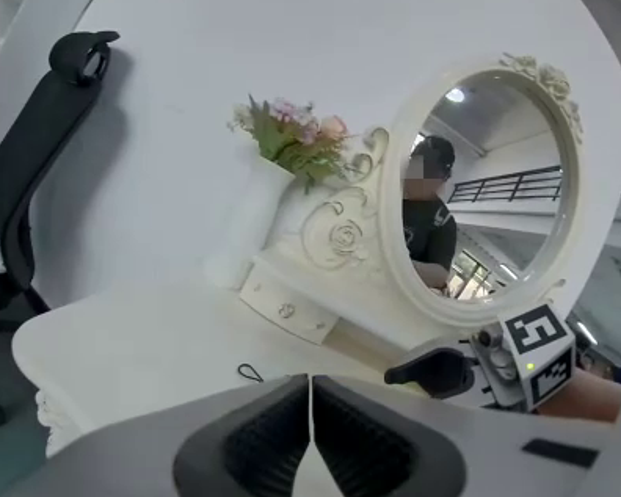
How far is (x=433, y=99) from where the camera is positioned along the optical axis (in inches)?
16.27

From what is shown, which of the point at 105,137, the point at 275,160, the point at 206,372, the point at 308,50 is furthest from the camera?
the point at 105,137

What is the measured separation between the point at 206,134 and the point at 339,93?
0.314m

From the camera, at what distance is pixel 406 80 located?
16.50 inches

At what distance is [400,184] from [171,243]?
1.839ft

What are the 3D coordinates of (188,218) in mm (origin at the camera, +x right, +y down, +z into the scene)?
(-299, -75, 543)

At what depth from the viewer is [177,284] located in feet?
1.135

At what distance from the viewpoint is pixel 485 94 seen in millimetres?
443

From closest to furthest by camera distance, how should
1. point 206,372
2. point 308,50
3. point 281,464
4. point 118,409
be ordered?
point 281,464 → point 118,409 → point 206,372 → point 308,50

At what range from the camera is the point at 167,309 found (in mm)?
284

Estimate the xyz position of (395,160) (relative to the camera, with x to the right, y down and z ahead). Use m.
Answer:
(0.170, -0.175, 0.442)

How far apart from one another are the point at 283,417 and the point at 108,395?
18.4 cm

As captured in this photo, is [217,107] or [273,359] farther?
[217,107]

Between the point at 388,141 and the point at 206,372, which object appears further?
the point at 388,141

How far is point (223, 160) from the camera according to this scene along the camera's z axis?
509mm

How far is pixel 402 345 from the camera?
1.286ft

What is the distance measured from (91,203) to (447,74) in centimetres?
100.4

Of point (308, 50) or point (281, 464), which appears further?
point (308, 50)

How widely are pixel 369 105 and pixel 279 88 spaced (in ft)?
0.637

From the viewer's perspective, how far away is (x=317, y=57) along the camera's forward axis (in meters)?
0.435

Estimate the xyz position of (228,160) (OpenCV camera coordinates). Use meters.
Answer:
(-0.187, -0.202, 0.508)

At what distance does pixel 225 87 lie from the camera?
47.3 centimetres

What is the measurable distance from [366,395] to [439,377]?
0.221m
